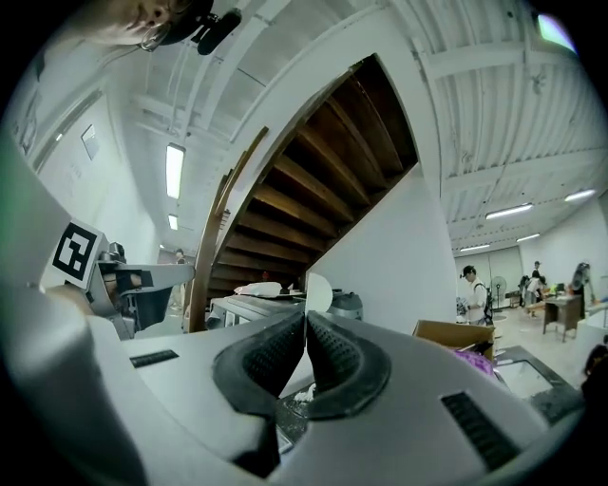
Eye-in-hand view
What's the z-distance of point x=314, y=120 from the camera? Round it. About 83 centimeters.
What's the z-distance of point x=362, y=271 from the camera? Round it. About 161 centimeters.
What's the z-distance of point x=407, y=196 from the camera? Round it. About 141 centimeters.
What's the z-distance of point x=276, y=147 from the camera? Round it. About 83 centimeters.
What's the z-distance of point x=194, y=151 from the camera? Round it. About 137 centimeters.
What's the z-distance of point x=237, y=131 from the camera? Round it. About 101 centimeters.
